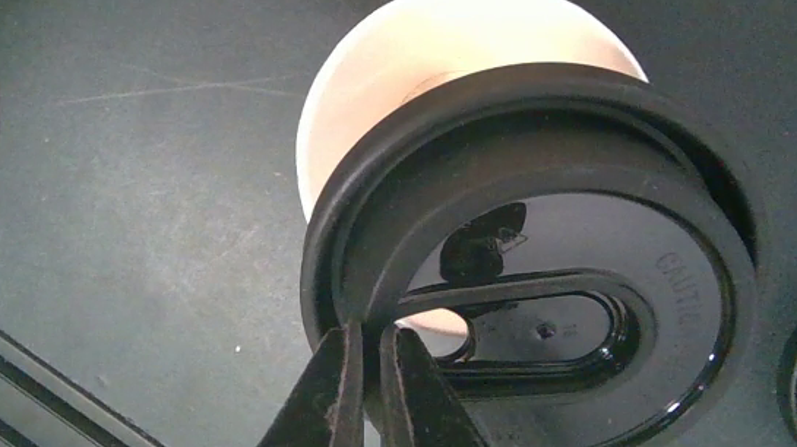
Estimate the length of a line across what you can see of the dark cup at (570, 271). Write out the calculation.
Actual size ≈ 7.7 cm
Edges: (362, 139), (732, 374)
Apparent size = √((732 − 362)² + (374 − 139)²) = 438 px
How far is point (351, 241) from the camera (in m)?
0.102
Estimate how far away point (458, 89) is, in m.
0.096
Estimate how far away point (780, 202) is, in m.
0.229
